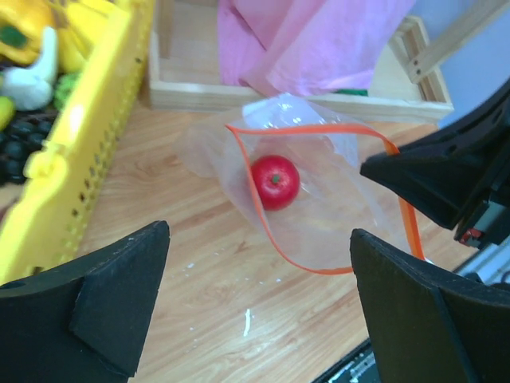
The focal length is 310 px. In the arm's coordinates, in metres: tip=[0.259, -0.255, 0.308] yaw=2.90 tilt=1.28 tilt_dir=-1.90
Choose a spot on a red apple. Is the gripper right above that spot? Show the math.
Red apple: pixel (275, 175)
Going straight down, the gripper lands at: (195, 290)
Error right in the picture ~ 0.082 m
Error up in the picture ~ 0.144 m
Picture right, in the arm's axes = (cos(yaw), sin(yaw)) = (cos(2.90), sin(2.90)) = (-0.971, 0.239)
Picture up, in the arm's axes = (-sin(yaw), cos(yaw)) = (-0.239, -0.971)
Move = error right * picture right + error up * picture up = 0.082 * (-0.971, 0.239) + 0.144 * (-0.239, -0.971) = (-0.114, -0.120) m
New position = tip + move = (0.259, -0.255) + (-0.114, -0.120) = (0.145, -0.375) m
Distance to move = sqrt((-0.114)**2 + (-0.120)**2) = 0.166 m
Lined up (within 0.02 m)? 0.166 >= 0.02, so no
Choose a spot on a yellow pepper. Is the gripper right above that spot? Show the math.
Yellow pepper: pixel (29, 16)
Going straight down, the gripper lands at: (195, 290)
Error right in the picture ~ -0.231 m
Error up in the picture ~ 0.279 m
Picture right, in the arm's axes = (cos(yaw), sin(yaw)) = (cos(2.90), sin(2.90)) = (-0.971, 0.239)
Picture up, in the arm's axes = (-sin(yaw), cos(yaw)) = (-0.239, -0.971)
Move = error right * picture right + error up * picture up = -0.231 * (-0.971, 0.239) + 0.279 * (-0.239, -0.971) = (0.158, -0.326) m
New position = tip + move = (0.259, -0.255) + (0.158, -0.326) = (0.417, -0.581) m
Distance to move = sqrt(0.158**2 + (-0.326)**2) = 0.362 m
Lined up (within 0.02 m)? 0.362 >= 0.02, so no
